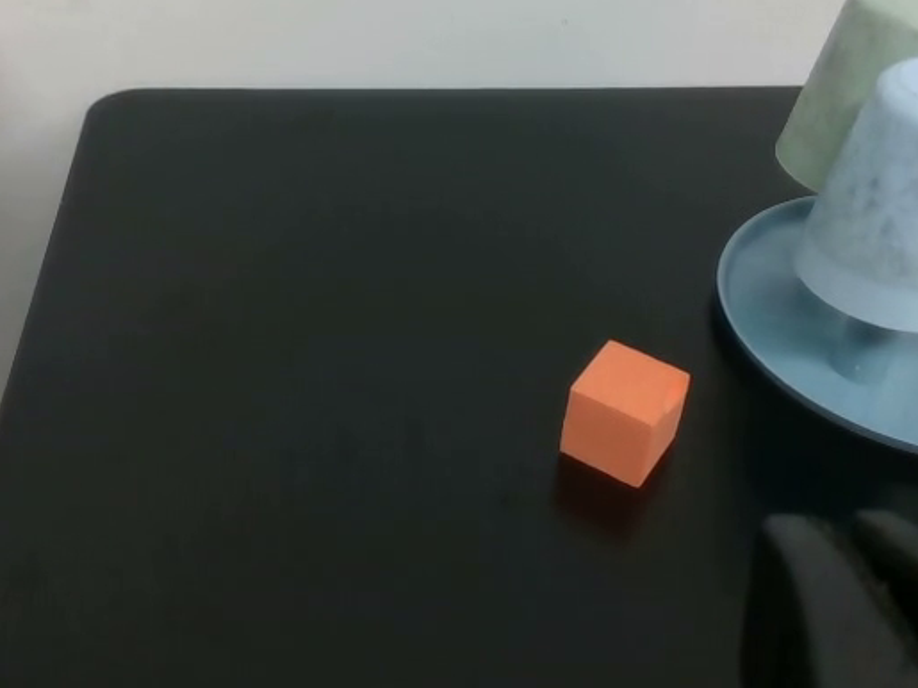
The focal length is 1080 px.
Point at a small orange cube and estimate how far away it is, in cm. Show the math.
Position in the image: (628, 410)
Opposite edges: (597, 471), (648, 355)
Span in the image = sqrt((648 - 597)^2 + (471 - 355)^2) = 127 px
True span ≈ 5.2 cm
Depth = focal length * true span / span in the image = 1080 * 5.2 / 127 = 44.2 cm
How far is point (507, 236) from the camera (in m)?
0.573
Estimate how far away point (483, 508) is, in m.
0.426
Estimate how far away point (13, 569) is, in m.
0.396
